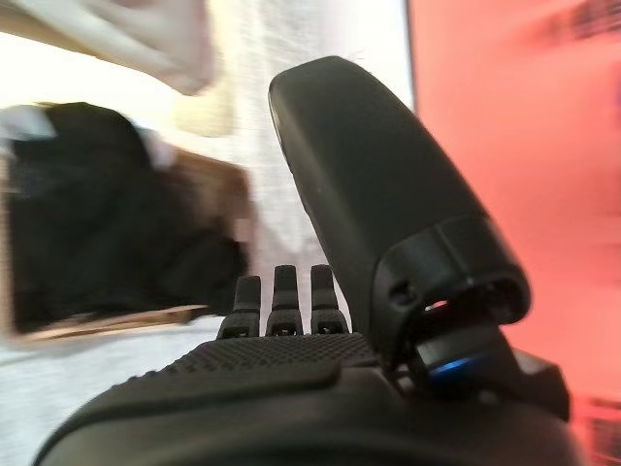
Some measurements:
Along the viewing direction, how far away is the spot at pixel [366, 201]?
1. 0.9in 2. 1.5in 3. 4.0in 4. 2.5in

4

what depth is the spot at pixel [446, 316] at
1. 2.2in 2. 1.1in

1

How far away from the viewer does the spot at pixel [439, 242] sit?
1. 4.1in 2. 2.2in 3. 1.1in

2

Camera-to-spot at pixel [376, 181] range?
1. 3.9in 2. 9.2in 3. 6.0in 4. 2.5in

4

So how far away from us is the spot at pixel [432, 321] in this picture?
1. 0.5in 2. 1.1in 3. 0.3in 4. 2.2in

4

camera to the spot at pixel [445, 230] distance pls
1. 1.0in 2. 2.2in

2

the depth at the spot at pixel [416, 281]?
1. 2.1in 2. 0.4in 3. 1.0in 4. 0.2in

1

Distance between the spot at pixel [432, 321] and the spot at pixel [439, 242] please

0.6in

